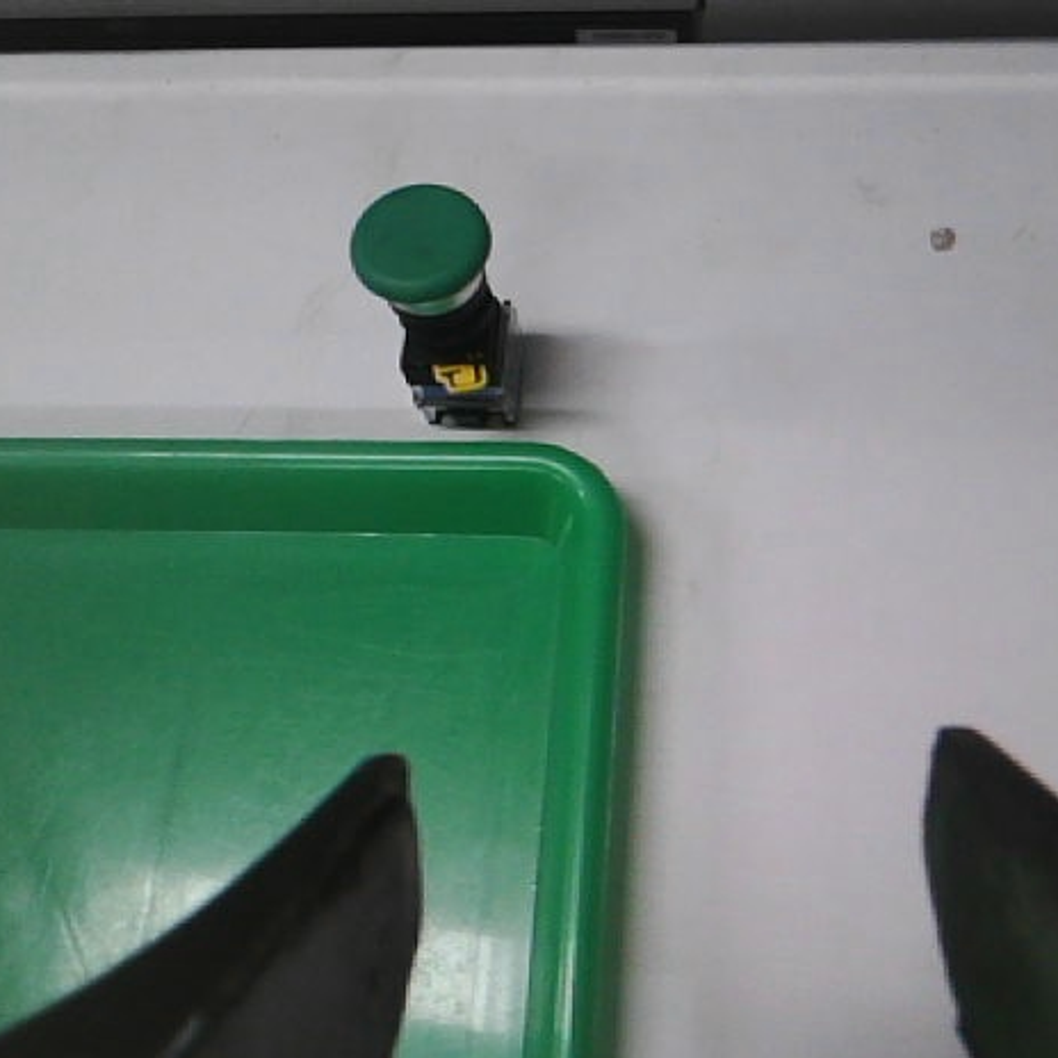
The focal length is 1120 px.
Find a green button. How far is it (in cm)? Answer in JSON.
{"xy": [420, 240], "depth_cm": 30.5}
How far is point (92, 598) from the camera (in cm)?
34.7
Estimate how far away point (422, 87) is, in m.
0.436
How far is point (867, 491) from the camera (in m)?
0.353
